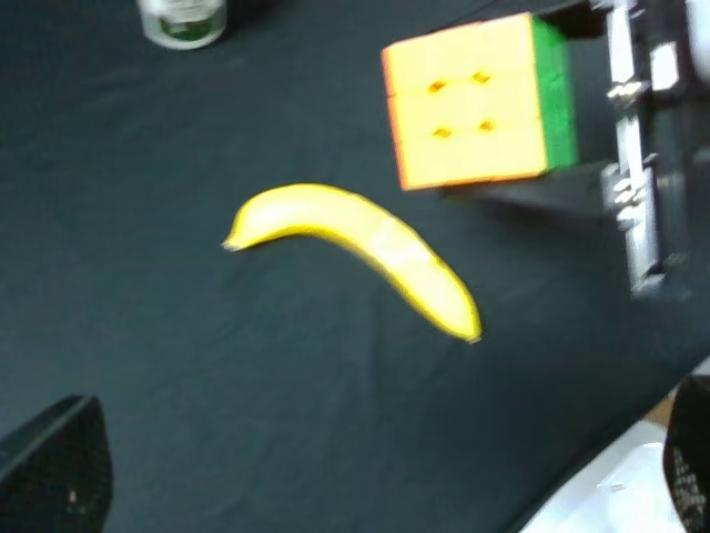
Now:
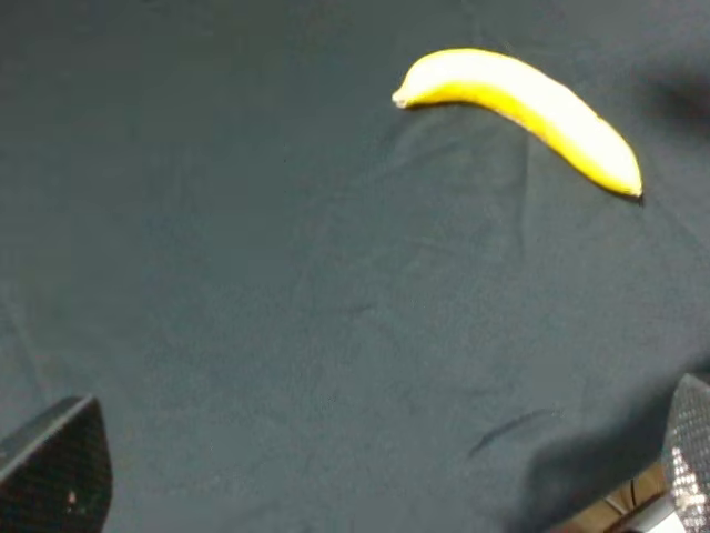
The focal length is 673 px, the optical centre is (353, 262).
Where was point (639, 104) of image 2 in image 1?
[478, 208]
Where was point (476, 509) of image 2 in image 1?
out of view
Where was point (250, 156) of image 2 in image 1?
[69, 342]
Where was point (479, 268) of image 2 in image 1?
[326, 443]
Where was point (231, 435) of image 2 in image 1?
out of view
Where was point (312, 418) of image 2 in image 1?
out of view
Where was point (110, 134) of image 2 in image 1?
out of view
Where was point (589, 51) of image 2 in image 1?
hidden
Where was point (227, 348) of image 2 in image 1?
out of view
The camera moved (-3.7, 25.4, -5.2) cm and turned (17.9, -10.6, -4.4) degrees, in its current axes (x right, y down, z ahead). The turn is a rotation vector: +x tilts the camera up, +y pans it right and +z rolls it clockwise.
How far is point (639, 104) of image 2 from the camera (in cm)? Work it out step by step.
In image 1: (478, 208)
Lens distortion: small
With the camera's turn undone = (478, 208) rotated by (-17.9, 10.6, 4.4) degrees = (615, 441)
Disparity in y = 441 − 104 = 337 px
Pixels from centre = 441 − 262 = 179 px
Depth = (focal length × move down − pixels from centre × move ahead) ÷ disparity = (673 × 25.4 − 179 × (-5.2)) ÷ 337 = (17094.2 − (-930.8)) ÷ 337 = 18025 ÷ 337 = 53.5 cm
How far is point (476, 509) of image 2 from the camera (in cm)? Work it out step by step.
In image 1: out of view, so can't triangulate
Estimated depth ≈ 36.5 cm
